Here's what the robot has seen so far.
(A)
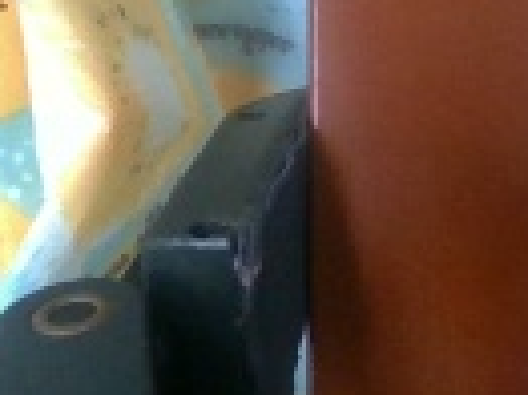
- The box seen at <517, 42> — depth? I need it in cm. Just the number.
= 8
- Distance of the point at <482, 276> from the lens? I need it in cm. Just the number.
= 8
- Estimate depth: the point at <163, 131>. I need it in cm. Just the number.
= 10
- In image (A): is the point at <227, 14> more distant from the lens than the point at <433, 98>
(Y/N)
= Y
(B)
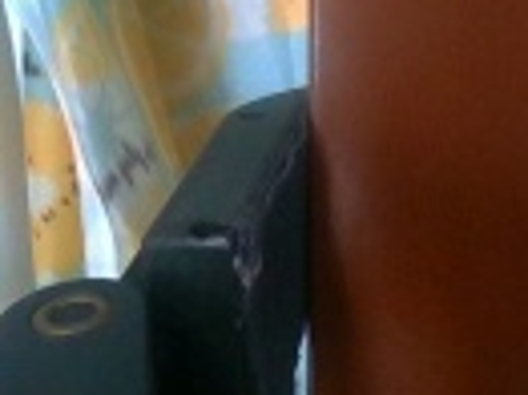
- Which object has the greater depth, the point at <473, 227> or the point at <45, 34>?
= point at <45, 34>
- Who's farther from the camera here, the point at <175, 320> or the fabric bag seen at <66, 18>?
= fabric bag seen at <66, 18>
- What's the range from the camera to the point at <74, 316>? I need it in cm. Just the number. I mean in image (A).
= 7
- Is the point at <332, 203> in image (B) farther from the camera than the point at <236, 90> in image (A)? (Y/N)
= N
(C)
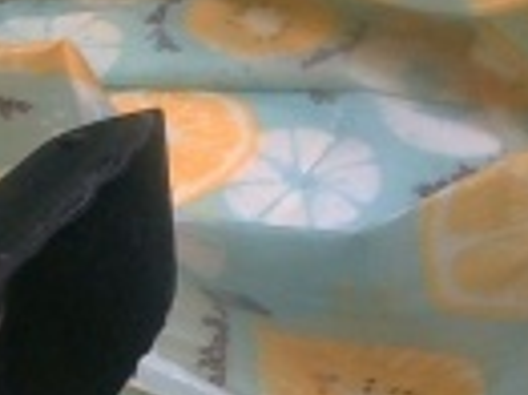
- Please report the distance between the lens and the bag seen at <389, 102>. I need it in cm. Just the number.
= 26
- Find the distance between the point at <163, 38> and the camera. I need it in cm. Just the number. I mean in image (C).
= 27
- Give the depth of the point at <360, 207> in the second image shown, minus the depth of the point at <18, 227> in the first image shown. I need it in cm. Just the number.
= -8
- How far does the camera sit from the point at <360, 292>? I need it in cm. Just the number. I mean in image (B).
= 8
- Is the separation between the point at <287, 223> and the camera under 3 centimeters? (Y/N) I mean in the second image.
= N
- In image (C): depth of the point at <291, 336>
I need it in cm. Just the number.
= 14
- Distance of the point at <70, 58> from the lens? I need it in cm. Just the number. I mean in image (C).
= 15
